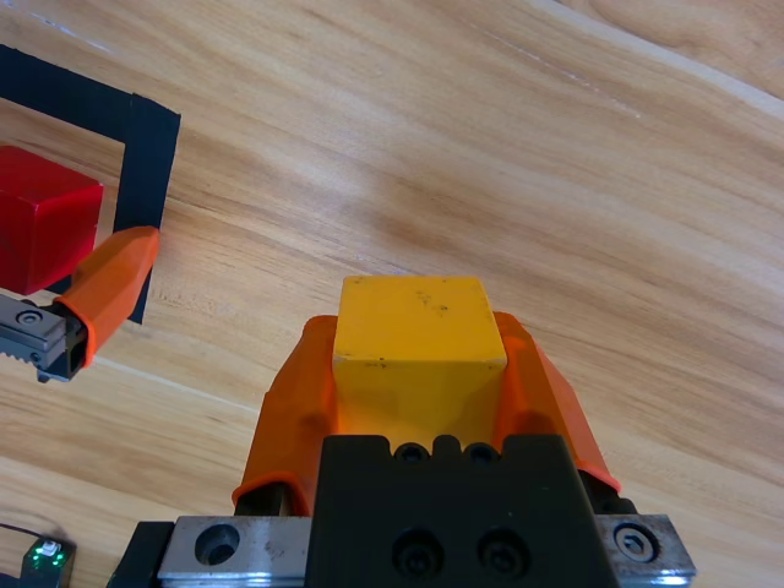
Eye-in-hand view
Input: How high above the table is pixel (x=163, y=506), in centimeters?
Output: 0.0 cm
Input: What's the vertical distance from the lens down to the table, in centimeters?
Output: 20.0 cm
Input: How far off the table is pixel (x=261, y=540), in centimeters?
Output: 14.8 cm
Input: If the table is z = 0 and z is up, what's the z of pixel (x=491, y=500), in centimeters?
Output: 14.7 cm
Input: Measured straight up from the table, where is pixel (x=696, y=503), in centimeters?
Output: 0.0 cm
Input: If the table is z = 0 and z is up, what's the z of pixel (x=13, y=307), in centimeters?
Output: 7.2 cm
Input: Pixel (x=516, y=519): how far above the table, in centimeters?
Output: 15.0 cm
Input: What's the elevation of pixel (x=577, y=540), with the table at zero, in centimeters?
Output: 15.3 cm
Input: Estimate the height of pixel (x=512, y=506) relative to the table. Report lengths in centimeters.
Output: 14.8 cm
